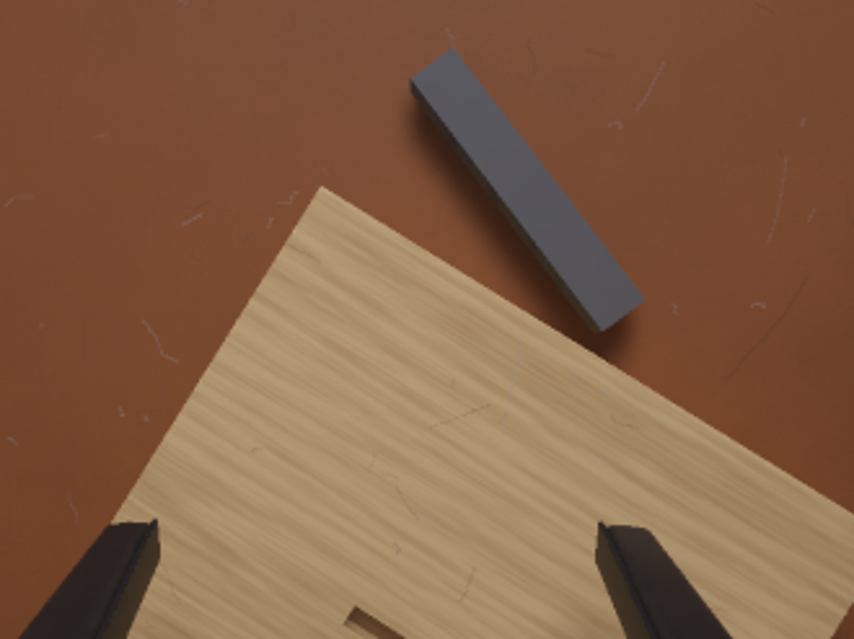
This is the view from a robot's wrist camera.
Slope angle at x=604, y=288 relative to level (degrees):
0 degrees
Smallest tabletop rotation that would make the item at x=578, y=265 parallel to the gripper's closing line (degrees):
53 degrees
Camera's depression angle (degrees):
88 degrees
